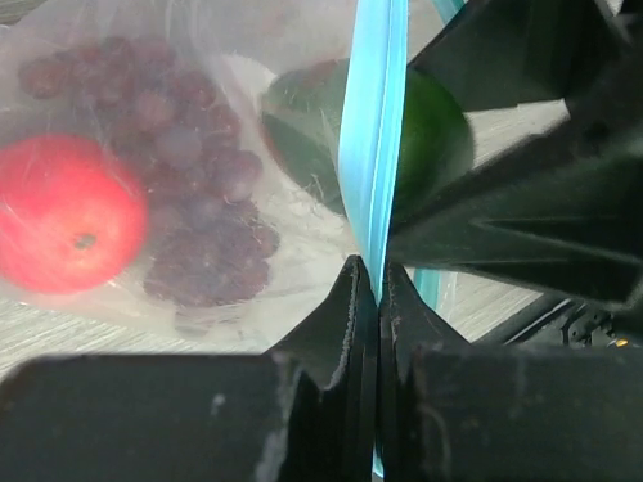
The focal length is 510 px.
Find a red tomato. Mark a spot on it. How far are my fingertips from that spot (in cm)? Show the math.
Where the fingertips would meet: pixel (375, 266), depth: about 14.9 cm
Red tomato: pixel (59, 216), depth: about 25.7 cm
Ahead = object depth - fingertip depth = 25.7 - 14.9 = 10.8 cm
Right of the fingertips: about -16.5 cm
Down from the fingertips: about -1.2 cm
Straight-line distance = sqrt(ahead^2 + right^2 + down^2) = sqrt(10.8^2 + (-16.5)^2 + (-1.2)^2) = 19.8 cm
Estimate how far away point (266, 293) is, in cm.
35.3
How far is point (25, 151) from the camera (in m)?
0.255
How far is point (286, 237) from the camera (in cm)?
35.0
